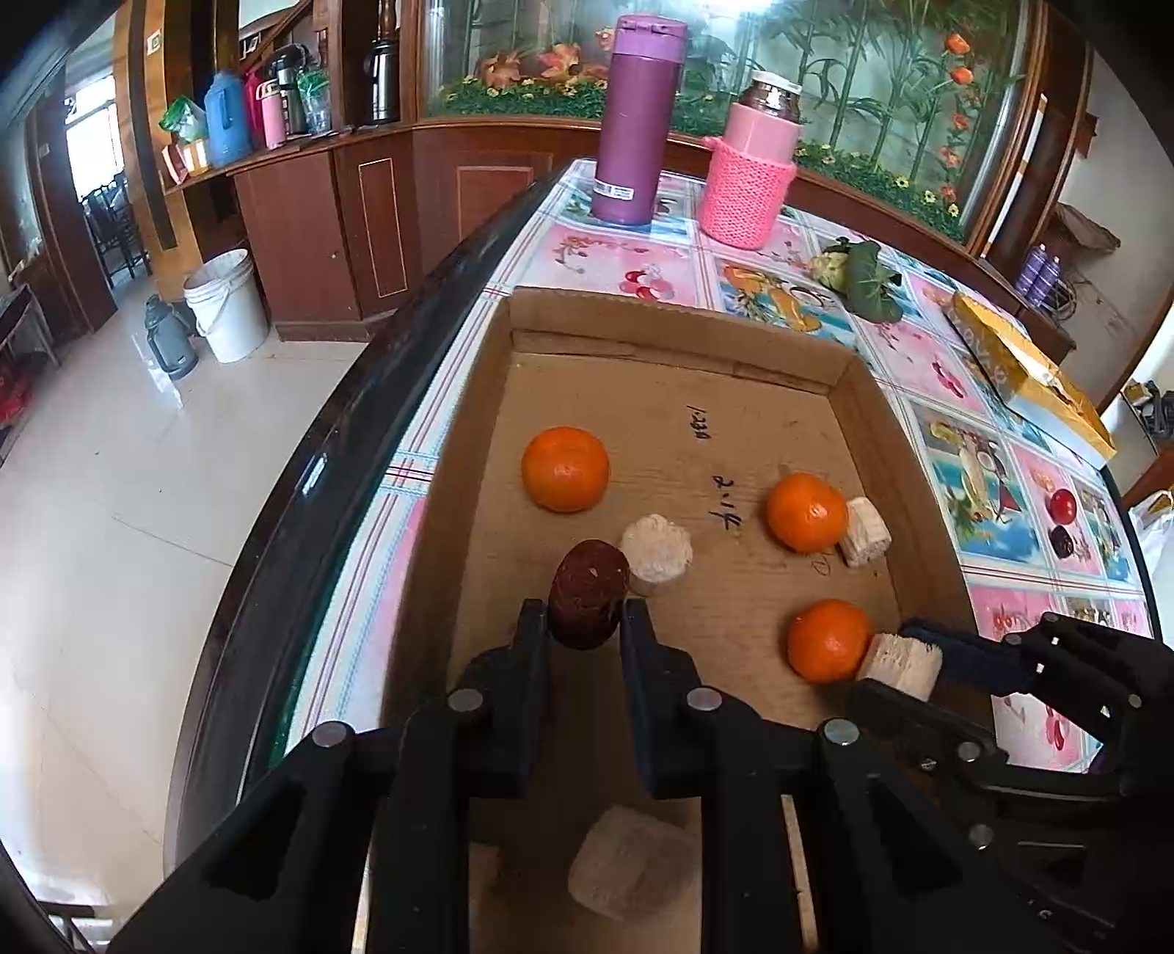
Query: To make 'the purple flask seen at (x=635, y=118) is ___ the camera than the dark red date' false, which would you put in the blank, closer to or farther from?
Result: closer to
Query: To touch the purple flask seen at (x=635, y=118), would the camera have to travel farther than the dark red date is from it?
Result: yes
